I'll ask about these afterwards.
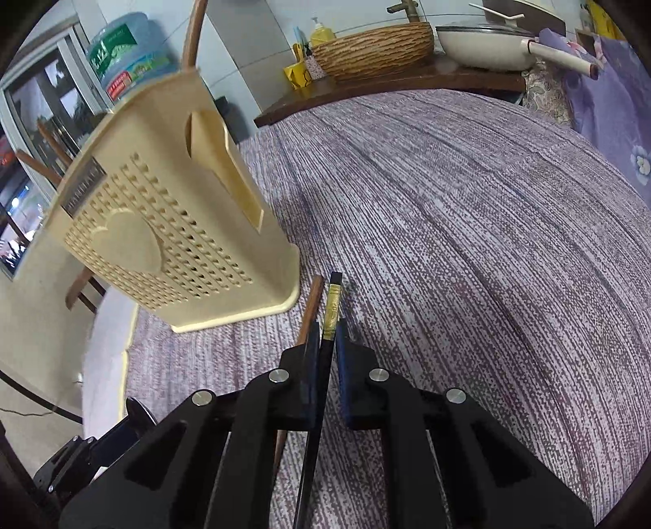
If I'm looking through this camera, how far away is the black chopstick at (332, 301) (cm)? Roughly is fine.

14

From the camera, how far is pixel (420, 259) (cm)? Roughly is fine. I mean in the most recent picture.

15

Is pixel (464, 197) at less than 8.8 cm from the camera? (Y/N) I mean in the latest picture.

N

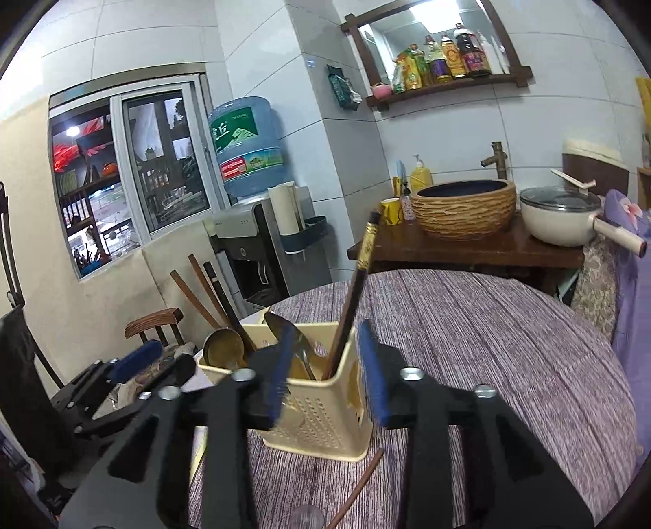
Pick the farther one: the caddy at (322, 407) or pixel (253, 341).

pixel (253, 341)

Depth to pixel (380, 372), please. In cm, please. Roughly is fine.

8

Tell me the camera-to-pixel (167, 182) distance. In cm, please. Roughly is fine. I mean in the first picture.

8

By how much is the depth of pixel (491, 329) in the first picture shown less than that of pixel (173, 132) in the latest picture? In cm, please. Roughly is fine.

77

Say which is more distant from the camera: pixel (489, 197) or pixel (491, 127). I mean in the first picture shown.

pixel (491, 127)

